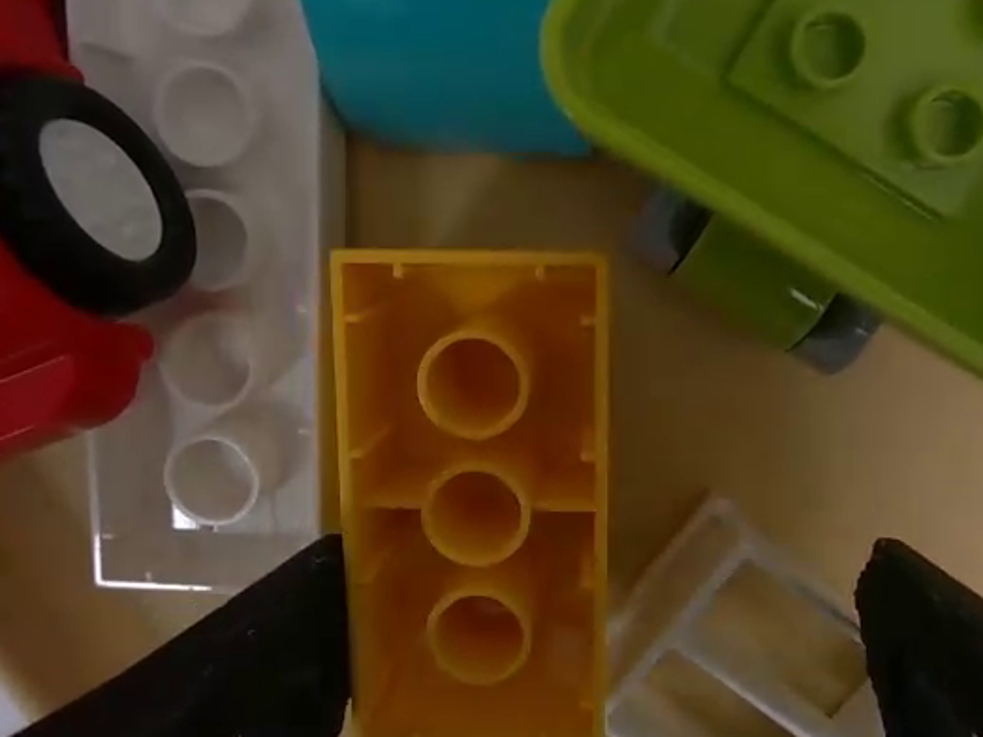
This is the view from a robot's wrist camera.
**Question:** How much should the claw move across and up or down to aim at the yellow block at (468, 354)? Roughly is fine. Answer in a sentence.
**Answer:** To line the gripper up with the yellow block, it should move 2 centimeters left and 3 centimeters up.

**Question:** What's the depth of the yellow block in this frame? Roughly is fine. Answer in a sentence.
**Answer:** Along the camera's viewing axis, the yellow block is 8 centimeters out.

